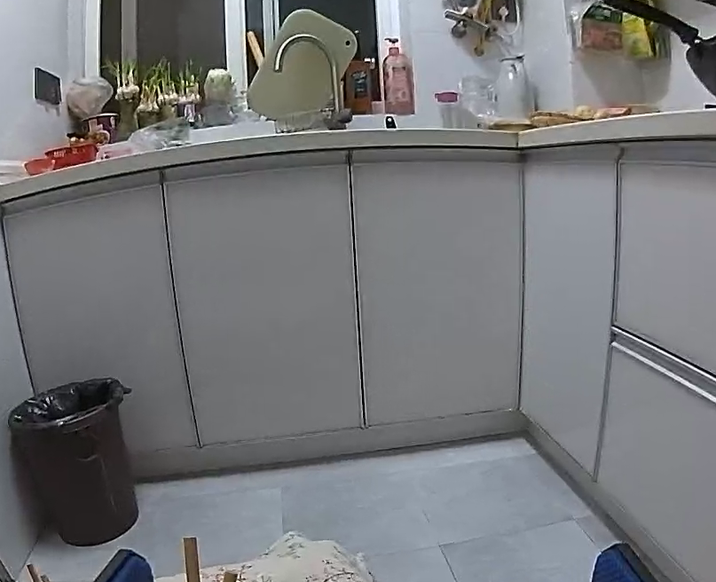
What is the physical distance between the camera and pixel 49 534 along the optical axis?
1007 millimetres

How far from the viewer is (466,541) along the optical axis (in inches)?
37.67

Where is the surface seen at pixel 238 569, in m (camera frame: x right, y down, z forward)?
(-0.132, 0.292, 0.521)

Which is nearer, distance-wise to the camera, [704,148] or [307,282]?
[704,148]

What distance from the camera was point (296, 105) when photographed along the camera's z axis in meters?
1.51

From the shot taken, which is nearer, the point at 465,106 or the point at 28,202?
the point at 28,202

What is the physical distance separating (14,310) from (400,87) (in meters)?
1.29

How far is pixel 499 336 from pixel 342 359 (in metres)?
0.38

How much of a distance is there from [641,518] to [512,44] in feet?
4.94

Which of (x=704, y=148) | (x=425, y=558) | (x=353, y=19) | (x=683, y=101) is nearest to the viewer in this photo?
(x=704, y=148)

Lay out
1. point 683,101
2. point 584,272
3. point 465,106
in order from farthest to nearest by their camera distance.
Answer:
point 465,106, point 683,101, point 584,272

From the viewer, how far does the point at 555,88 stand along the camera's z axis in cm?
151.3

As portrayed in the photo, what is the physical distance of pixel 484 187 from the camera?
1221 millimetres

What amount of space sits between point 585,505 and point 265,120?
4.631 ft

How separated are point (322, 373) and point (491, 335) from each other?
41.3 centimetres

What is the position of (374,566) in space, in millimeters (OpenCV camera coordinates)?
(29, 498, 905)

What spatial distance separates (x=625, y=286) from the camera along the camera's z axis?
861 mm

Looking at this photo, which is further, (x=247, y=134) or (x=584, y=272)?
(x=247, y=134)

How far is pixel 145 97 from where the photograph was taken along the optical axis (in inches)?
63.01

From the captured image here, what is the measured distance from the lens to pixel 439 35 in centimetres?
166.6

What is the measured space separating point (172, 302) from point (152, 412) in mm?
272

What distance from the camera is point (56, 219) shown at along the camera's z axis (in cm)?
108.9

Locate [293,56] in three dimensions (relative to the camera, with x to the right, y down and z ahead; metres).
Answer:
(-0.179, -0.661, 1.420)
